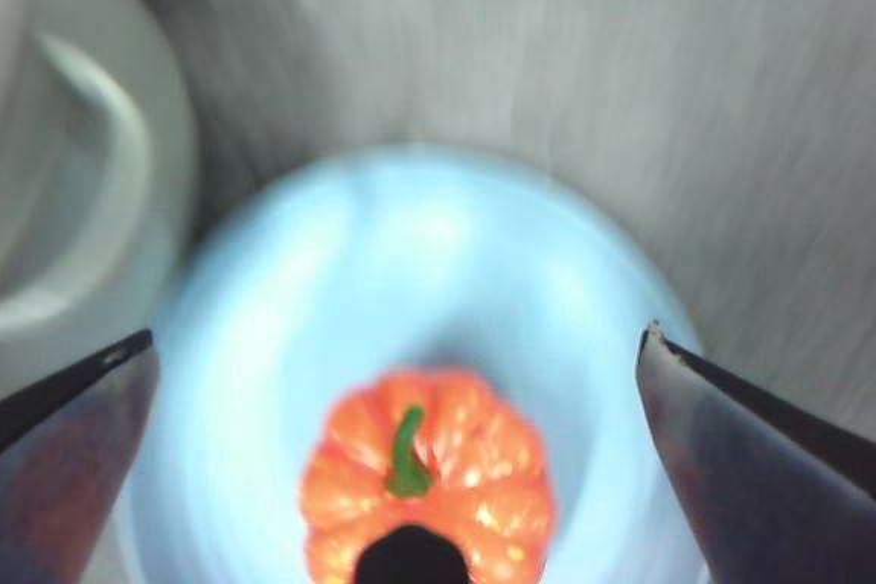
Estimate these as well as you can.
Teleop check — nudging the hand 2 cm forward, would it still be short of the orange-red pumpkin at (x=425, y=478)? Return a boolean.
true
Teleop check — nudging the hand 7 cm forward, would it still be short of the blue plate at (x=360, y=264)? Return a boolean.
true
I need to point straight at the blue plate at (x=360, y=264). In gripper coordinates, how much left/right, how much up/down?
To center the blue plate at (x=360, y=264) on the tool axis, the gripper moves 16 mm left and 45 mm down.
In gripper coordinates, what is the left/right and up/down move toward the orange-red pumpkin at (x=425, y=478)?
The alignment correction needed for the orange-red pumpkin at (x=425, y=478) in the gripper's frame is 7 mm right and 67 mm down.
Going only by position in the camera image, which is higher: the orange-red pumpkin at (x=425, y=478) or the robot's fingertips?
The robot's fingertips are higher in the camera image.
